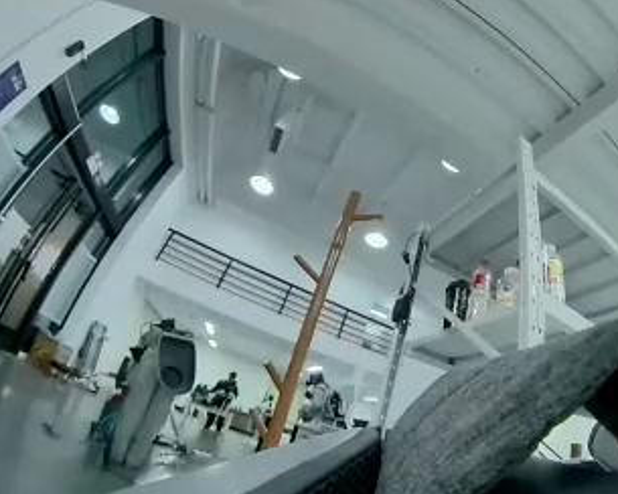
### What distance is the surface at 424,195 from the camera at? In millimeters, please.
It's about 4868 millimeters away.

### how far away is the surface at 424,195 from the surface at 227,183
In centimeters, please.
It comes to 407.7 centimeters.

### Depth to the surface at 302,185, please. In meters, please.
That's 5.833 meters.

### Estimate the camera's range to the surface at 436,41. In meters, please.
It's about 1.377 meters away.

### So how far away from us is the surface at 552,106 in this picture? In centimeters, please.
Close to 131.3 centimeters.

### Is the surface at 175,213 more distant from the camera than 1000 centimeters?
No.

